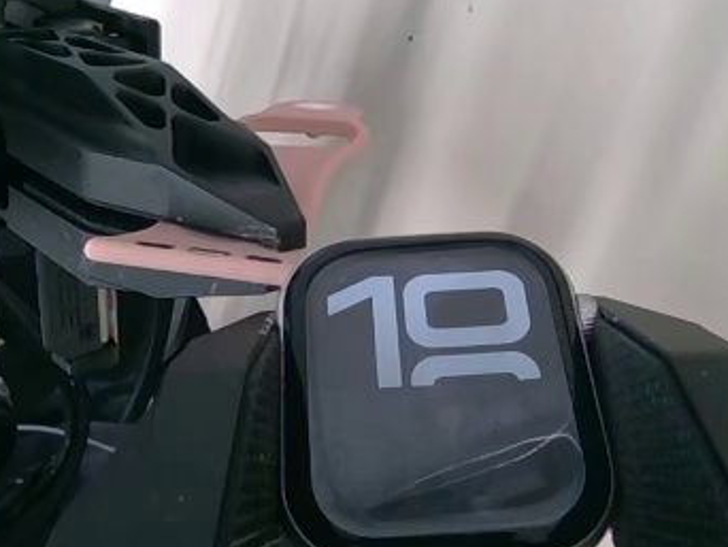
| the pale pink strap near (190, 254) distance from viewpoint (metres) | 0.126 |
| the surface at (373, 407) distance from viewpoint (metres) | 0.091 |
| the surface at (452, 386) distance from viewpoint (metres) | 0.092 |
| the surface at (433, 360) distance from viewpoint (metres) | 0.094 |
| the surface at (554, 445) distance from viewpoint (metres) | 0.088 |
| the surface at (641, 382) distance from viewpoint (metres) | 0.082 |
